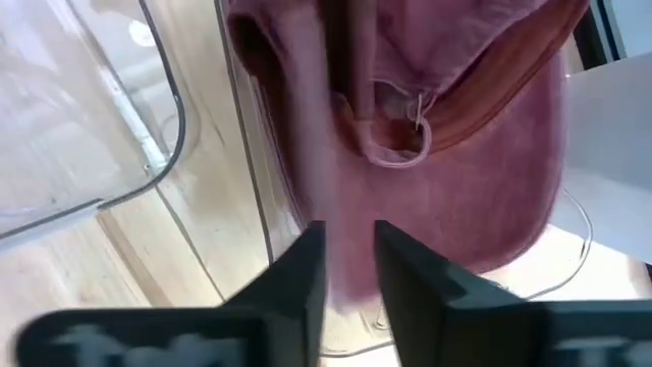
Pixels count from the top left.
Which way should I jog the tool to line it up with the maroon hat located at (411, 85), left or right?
Right

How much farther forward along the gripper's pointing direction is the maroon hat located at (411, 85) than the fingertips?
Approximately 103 mm

